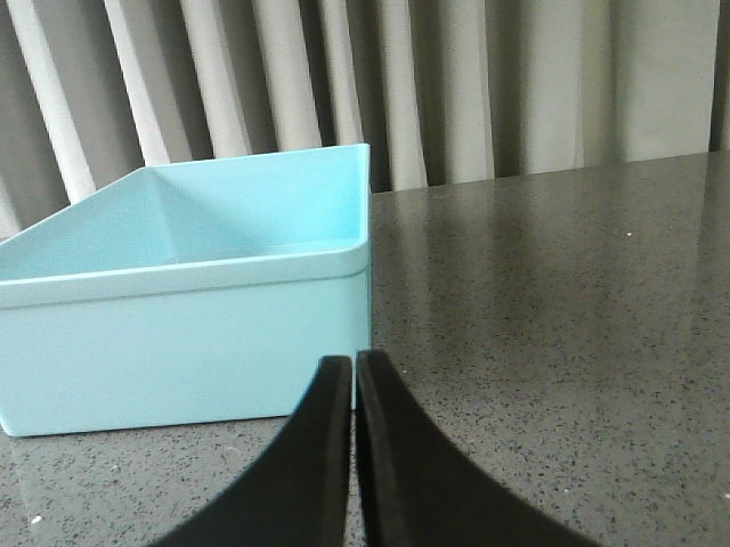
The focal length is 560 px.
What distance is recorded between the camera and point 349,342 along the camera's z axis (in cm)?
30.0

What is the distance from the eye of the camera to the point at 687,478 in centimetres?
25.0

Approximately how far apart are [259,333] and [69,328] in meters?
0.10

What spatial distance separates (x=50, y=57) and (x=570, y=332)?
0.68m

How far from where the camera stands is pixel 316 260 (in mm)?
276

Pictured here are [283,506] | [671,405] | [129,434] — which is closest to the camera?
[283,506]

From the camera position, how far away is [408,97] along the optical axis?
0.73 m

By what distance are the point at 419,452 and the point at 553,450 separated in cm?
22.8

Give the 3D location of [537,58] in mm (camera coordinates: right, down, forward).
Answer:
(212, -233, 693)

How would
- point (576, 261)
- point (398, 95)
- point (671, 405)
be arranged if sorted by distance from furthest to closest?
point (398, 95) > point (576, 261) > point (671, 405)

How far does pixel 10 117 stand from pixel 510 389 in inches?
29.09

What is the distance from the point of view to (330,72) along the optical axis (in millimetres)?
726

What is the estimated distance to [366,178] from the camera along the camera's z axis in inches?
17.60

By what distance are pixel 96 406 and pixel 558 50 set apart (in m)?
0.62

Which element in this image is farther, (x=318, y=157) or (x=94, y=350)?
(x=318, y=157)

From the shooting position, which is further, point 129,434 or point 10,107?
point 10,107

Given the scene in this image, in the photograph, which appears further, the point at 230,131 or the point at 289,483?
the point at 230,131

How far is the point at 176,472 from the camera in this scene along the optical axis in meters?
0.29

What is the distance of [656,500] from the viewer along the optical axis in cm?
24.1

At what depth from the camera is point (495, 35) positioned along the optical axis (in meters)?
0.71

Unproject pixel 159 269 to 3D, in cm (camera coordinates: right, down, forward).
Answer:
(-10.4, 1.1, 28.1)

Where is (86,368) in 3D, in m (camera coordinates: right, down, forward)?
(-0.153, 0.066, 0.308)

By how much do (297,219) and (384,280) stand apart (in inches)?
5.94
